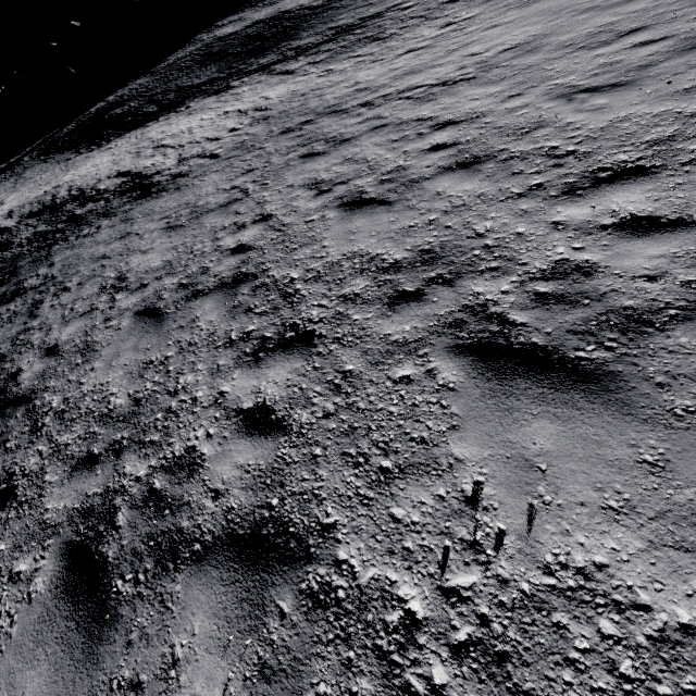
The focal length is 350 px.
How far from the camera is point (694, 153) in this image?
147 inches

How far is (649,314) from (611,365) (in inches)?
22.9

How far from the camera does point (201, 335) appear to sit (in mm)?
4926

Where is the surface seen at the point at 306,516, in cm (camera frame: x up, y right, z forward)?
(-127, -32, 263)

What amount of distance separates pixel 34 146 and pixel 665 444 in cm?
5292

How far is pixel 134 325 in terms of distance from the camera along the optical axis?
5965 mm

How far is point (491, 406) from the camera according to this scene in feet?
8.74

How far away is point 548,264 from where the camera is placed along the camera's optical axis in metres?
3.40

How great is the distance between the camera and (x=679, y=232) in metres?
3.10

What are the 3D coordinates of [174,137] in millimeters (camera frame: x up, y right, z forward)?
(11631, -9587, 19234)

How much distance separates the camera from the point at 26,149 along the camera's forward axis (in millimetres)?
37281

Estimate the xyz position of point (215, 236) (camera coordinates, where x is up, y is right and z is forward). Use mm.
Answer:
(2370, -2809, 7398)

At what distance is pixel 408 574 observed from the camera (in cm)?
214

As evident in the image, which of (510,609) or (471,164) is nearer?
(510,609)

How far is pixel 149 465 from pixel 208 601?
1648 millimetres

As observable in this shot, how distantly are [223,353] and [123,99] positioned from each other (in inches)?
1684

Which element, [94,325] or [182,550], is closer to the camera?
[182,550]

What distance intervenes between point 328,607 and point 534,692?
3.73ft

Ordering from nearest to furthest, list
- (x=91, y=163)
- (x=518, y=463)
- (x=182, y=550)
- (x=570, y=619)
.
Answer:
(x=570, y=619)
(x=518, y=463)
(x=182, y=550)
(x=91, y=163)

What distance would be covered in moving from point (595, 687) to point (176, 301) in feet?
21.1

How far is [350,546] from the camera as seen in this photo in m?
2.37

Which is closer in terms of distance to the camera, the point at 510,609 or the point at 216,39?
the point at 510,609

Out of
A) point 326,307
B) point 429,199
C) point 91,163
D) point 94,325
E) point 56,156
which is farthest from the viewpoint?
point 56,156
